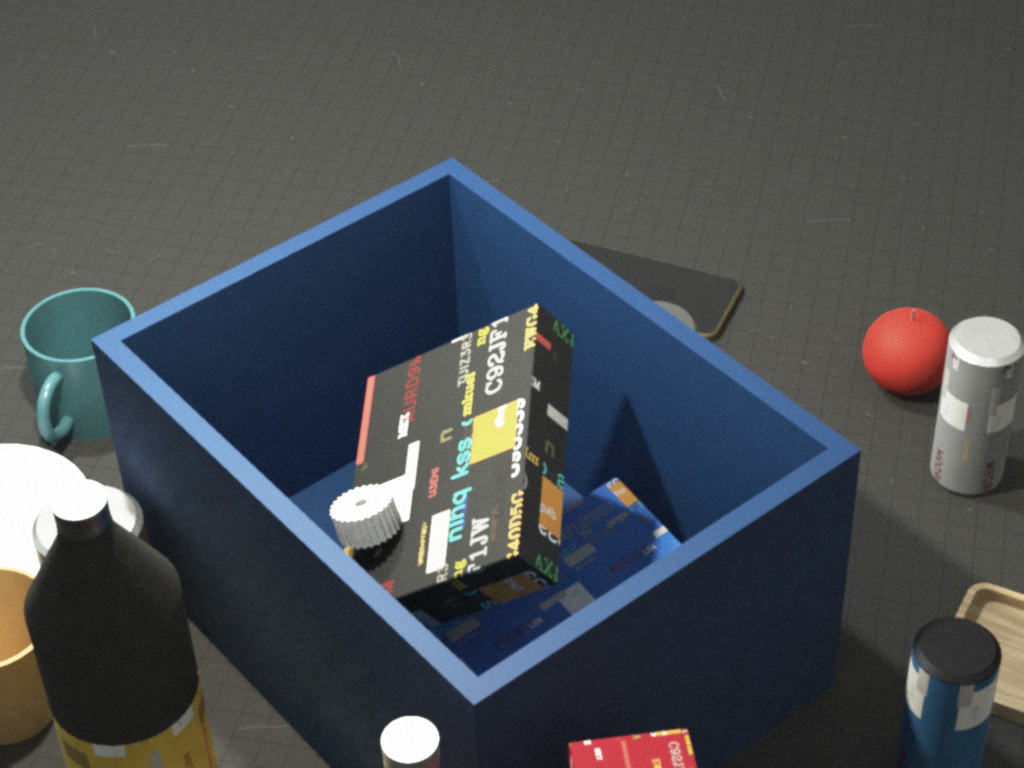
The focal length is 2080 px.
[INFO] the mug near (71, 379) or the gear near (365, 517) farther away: the mug
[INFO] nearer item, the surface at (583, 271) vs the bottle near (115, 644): the bottle near (115, 644)
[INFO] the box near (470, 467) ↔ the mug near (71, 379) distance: 1.3 feet
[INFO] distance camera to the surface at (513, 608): 4.5 feet
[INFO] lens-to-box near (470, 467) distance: 4.3 feet
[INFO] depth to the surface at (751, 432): 4.3 feet
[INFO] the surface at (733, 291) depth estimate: 5.6 feet
